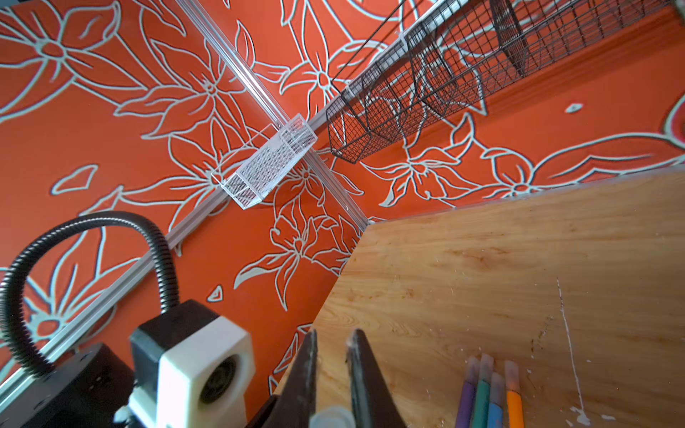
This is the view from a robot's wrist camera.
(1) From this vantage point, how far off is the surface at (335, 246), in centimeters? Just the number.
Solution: 85.3
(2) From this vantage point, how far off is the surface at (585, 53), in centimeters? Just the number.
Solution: 36.2
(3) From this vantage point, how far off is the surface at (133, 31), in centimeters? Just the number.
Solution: 59.5
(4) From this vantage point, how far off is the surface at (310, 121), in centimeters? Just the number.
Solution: 69.8
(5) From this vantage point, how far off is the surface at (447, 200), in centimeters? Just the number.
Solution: 67.0
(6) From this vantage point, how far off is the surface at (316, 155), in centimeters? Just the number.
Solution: 83.1
